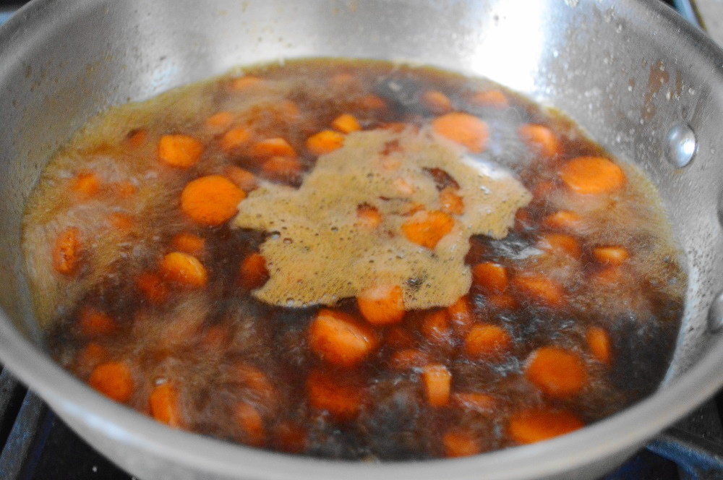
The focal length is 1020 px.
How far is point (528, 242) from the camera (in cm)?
40.2
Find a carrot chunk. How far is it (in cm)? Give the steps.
Position in the image: (541, 425)
Endpoints: (507, 429), (581, 421)
Span in pixels = sqrt((581 - 507)**2 + (429 - 421)**2) = 74 px
Actual span ~ 2.5 cm
Distance = focal length * actual span / span in pixels = 1020 * 2.5 / 74 = 34.5 cm
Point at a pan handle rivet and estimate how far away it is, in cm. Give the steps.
Position in the image: (680, 145)
Endpoints: (677, 168), (683, 123)
Span in pixels = sqrt((683 - 677)**2 + (168 - 123)**2) = 45 px
Actual span ~ 1.8 cm
Distance = focal length * actual span / span in pixels = 1020 * 1.8 / 45 = 40.8 cm
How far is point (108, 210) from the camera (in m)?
0.401
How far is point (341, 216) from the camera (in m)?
0.411
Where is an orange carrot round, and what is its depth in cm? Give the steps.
Position in the image: (340, 338)
Endpoints: (309, 326), (372, 350)
Span in pixels = sqrt((372 - 309)**2 + (350 - 326)**2) = 67 px
Actual span ~ 2.4 cm
Distance = focal length * actual span / span in pixels = 1020 * 2.4 / 67 = 36.5 cm
